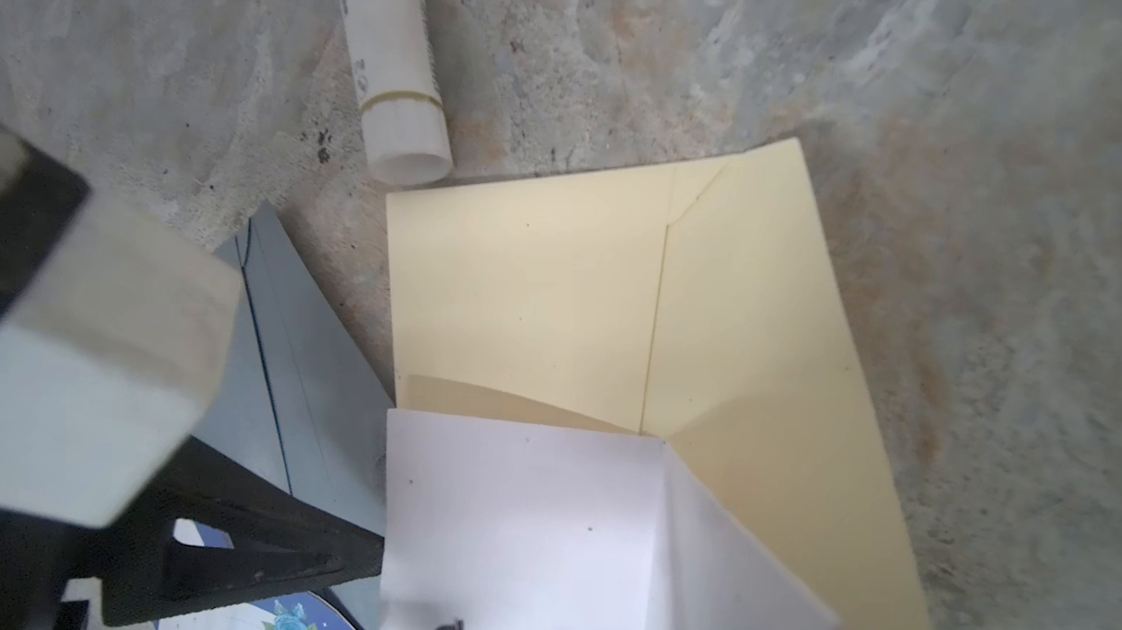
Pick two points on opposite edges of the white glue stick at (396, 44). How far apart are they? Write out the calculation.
Physical size ≈ 2.3 cm
Edges: (349, 53), (427, 39)
Size in the image = sqrt((427 - 349)^2 + (53 - 39)^2) = 79 px
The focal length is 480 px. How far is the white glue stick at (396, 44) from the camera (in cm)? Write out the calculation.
Distance from the camera = focal length * physical size / size in the image = 480 * 2.3 / 79 = 14.0 cm
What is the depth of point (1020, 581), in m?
0.10
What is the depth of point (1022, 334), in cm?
10.0
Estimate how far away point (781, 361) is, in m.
0.12
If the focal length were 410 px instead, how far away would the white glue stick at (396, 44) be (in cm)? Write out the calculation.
Distance from the camera = focal length * physical size / size in the image = 410 * 2.3 / 79 = 11.9 cm
